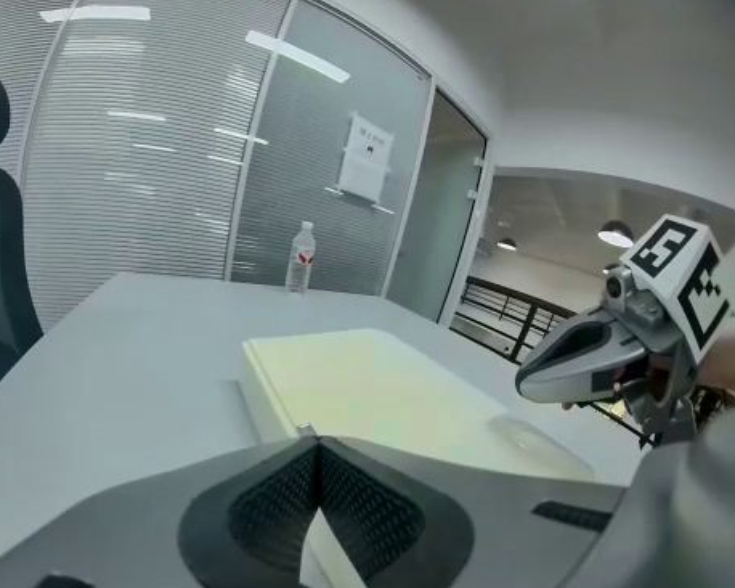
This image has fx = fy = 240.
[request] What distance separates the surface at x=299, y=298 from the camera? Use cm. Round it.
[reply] 71 cm
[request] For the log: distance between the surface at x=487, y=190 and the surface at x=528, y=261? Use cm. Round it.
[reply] 260 cm
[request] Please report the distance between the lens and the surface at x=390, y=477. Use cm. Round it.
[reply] 7 cm
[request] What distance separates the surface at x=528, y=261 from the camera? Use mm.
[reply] 4062 mm
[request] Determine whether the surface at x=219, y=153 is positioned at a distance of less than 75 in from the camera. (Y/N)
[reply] Y
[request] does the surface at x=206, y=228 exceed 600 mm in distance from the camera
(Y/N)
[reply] Y
